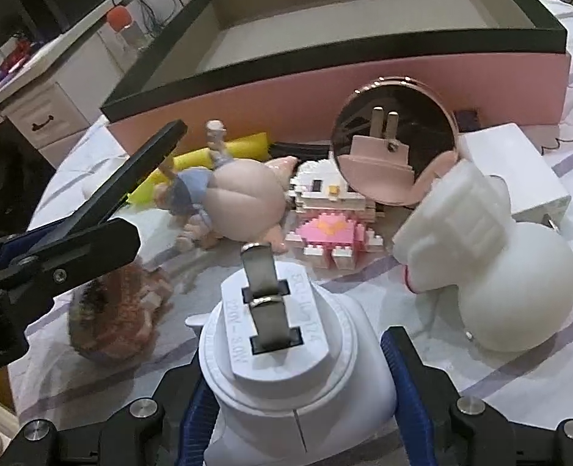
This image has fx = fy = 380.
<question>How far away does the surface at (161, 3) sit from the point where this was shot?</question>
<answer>112.4 centimeters</answer>
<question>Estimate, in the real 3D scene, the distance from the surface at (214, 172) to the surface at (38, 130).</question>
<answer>113.1 centimeters</answer>
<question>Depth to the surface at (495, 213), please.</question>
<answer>10.1 centimeters</answer>
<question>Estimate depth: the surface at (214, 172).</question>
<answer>17.6 centimeters</answer>
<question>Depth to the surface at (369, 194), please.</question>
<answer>13.7 centimeters</answer>
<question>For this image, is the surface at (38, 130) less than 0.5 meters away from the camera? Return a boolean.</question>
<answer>false</answer>
